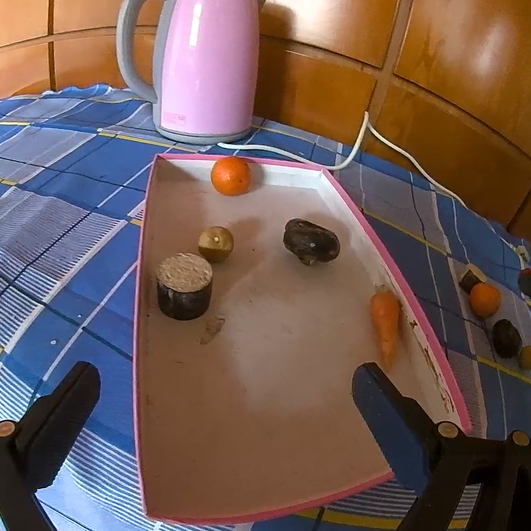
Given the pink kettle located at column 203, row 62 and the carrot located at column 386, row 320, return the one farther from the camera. That's the pink kettle.
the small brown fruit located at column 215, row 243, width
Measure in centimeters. Around 2.6 centimeters across.
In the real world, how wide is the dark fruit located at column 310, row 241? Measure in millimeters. About 46 millimeters across.
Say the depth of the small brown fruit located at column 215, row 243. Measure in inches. The small brown fruit located at column 215, row 243 sits about 8.4 inches away.
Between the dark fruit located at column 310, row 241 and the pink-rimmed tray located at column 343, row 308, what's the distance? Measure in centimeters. That's roughly 5.6 centimeters.
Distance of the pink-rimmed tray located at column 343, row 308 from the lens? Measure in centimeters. It's 21.3 centimeters away.
